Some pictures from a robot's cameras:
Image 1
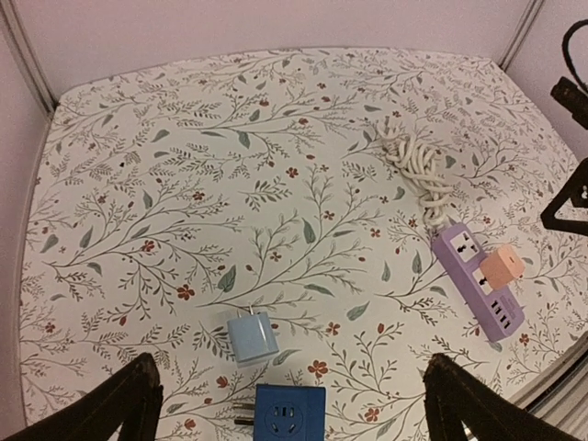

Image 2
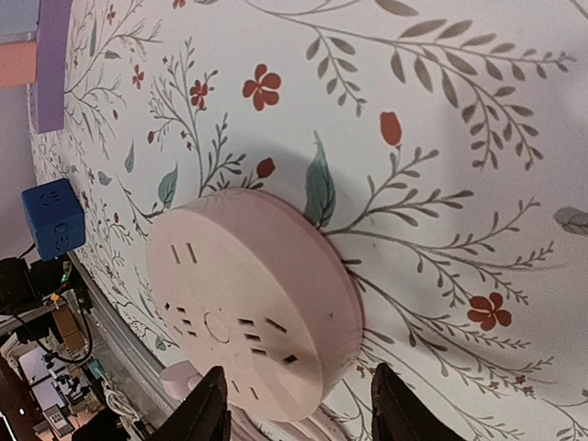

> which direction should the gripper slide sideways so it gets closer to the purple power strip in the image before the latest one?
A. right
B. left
A
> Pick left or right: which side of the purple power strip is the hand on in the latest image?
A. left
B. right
B
